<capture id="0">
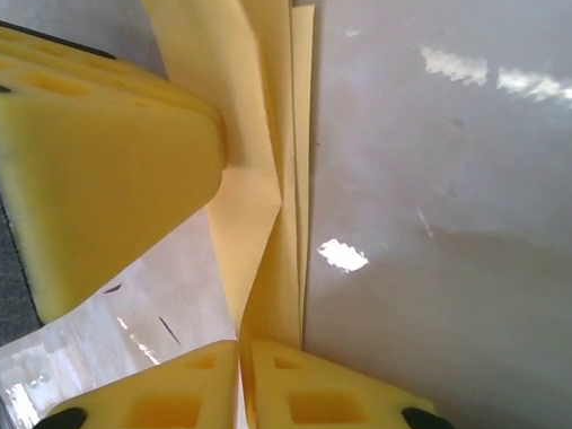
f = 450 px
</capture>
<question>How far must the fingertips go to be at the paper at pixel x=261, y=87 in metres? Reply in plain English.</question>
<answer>Distance from the fingertips to the paper at pixel x=261, y=87: 0.056 m.</answer>
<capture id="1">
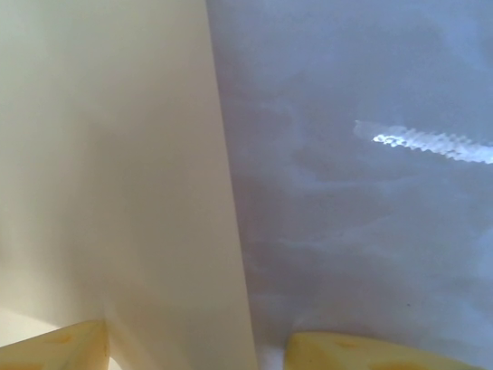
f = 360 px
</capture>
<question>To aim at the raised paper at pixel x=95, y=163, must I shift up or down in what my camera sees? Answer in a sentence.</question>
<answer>Aiming the end effector at the raised paper at pixel x=95, y=163 requires, in the camera image, a move up.</answer>
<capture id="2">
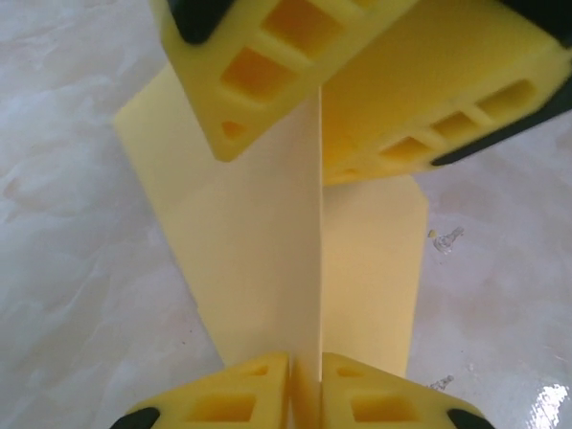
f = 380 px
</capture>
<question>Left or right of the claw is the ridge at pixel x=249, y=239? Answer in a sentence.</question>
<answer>To center on the ridge at pixel x=249, y=239, the arm must translate left.</answer>
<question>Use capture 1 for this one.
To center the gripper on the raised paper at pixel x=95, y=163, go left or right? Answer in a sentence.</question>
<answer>To grasp the raised paper at pixel x=95, y=163, the jaws have to slide left.</answer>
